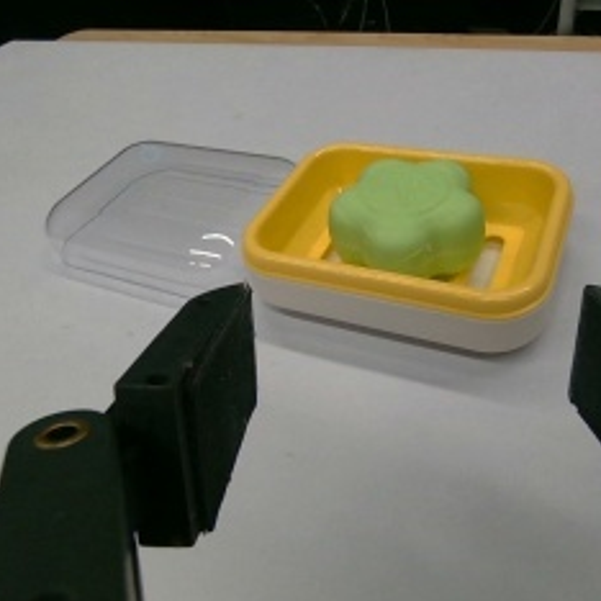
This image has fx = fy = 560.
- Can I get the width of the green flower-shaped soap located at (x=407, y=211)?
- 6.3cm
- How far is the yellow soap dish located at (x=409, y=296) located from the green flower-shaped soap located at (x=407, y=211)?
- 3.6cm
